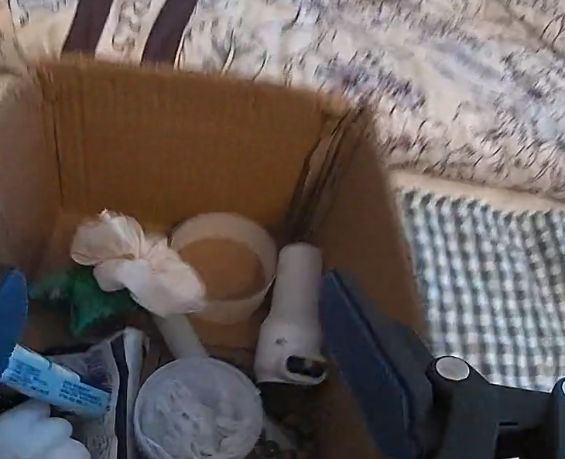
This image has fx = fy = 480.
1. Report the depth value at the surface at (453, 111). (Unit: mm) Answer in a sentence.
From the viewpoint of this photo, the surface at (453, 111) is 462 mm away.
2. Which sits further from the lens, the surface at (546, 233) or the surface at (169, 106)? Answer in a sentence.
When the surface at (169, 106) and the surface at (546, 233) are compared by camera distance, the farther is the surface at (546, 233).
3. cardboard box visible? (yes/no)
Yes
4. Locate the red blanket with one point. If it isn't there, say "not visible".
not visible
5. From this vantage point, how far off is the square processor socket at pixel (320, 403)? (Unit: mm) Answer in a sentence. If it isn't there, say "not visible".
not visible
